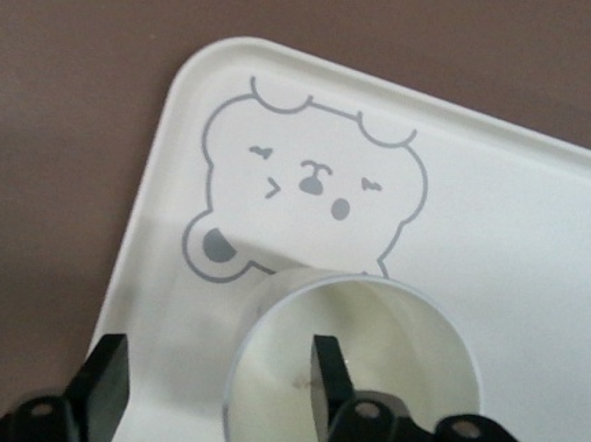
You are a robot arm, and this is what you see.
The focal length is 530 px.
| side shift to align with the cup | right by 65 mm |
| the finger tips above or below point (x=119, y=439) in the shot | above |
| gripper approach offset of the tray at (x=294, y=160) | 71 mm |
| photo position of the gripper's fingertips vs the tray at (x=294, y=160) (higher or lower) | lower |
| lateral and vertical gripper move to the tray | right by 29 mm; up by 65 mm |
